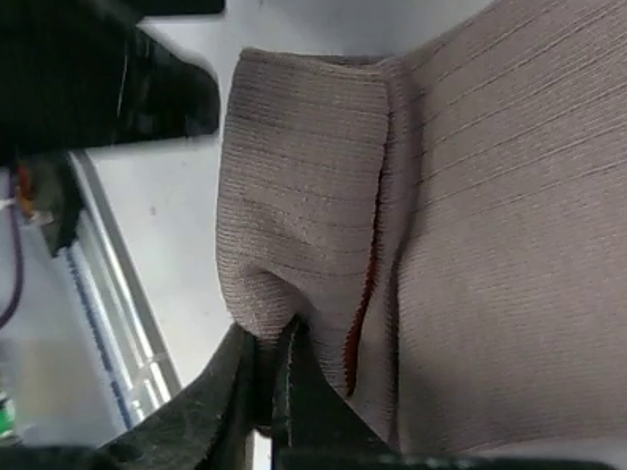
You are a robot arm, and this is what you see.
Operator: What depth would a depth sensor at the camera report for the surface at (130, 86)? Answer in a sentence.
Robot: The estimated depth of the surface at (130, 86) from the camera is 10.7 cm.
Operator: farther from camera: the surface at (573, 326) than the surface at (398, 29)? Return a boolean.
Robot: false
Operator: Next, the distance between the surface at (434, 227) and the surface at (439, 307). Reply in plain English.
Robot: Straight-line distance, the surface at (434, 227) to the surface at (439, 307): 1.8 cm.
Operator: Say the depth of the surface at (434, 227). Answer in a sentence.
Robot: The image puts the surface at (434, 227) at a depth of 13.6 cm.
